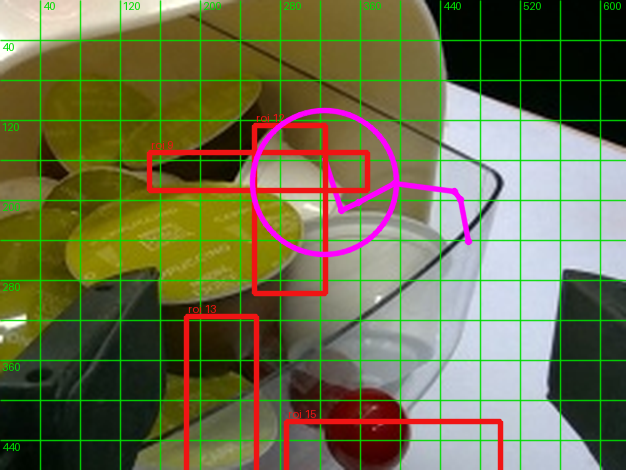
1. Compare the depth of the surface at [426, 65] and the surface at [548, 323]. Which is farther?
The surface at [548, 323].
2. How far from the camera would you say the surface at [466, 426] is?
About 0.267 metres.
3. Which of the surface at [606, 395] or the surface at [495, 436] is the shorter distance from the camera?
The surface at [606, 395].
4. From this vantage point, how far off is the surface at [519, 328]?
About 0.315 metres.
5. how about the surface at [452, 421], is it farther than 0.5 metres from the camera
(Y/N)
N.
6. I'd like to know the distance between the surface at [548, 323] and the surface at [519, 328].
About 0.017 metres.
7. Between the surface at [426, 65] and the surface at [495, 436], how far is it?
About 0.190 metres.
